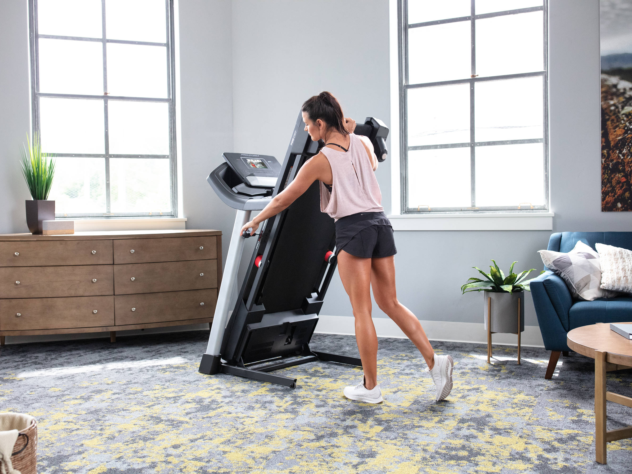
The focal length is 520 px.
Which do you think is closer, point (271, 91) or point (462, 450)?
point (462, 450)

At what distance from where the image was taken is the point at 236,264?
319cm

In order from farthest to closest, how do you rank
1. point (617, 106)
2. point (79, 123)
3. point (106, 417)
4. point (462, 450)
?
point (79, 123)
point (617, 106)
point (106, 417)
point (462, 450)

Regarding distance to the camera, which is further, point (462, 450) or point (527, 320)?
point (527, 320)

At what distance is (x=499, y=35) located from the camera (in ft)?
13.6

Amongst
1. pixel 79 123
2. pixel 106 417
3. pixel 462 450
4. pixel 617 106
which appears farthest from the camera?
pixel 79 123

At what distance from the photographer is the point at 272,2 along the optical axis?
4.61 metres

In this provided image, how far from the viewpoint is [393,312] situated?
8.68 ft

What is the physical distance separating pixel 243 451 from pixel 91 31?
3.93 metres

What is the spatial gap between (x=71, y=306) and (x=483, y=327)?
3.06 metres

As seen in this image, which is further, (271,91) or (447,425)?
(271,91)

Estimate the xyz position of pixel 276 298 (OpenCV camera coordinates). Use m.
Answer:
(-0.24, 0.37, 3.17)

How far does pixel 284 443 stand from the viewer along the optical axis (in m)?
2.17

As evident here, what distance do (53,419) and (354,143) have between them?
1961 mm

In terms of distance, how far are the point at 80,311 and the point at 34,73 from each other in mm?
2053

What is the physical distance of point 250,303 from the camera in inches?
119

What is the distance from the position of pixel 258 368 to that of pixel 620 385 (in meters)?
2.04

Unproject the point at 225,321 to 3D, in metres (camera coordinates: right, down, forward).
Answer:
(-0.55, 0.51, 3.17)

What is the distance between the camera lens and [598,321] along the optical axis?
2947 millimetres

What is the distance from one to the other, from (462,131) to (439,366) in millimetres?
2332

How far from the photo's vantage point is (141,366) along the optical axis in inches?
137

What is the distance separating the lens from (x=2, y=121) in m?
4.17

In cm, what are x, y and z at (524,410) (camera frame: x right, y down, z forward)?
(99, 83, 249)
